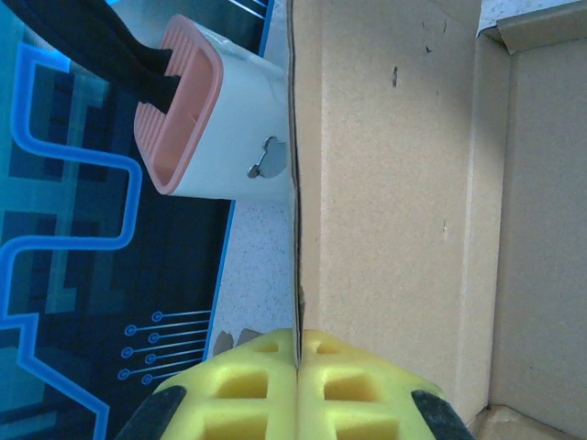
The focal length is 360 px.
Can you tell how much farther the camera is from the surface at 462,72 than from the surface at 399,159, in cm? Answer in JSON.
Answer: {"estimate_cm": 3.6}
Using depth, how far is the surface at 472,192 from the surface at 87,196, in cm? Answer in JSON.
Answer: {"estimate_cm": 45.2}
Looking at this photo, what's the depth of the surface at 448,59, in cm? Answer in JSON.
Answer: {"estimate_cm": 19.4}
